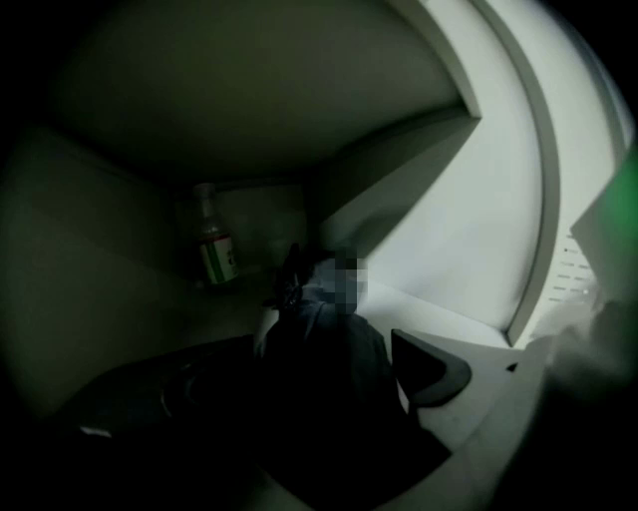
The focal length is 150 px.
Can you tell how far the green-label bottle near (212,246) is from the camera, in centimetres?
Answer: 22.3 centimetres.
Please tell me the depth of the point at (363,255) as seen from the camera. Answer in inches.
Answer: Its depth is about 9.7 inches.
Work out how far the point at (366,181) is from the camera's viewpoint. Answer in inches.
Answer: Somewhere near 7.6 inches.
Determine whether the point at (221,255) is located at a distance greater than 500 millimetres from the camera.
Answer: no
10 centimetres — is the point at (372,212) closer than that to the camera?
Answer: no
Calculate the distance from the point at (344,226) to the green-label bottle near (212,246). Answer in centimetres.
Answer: 23.2 centimetres or so.
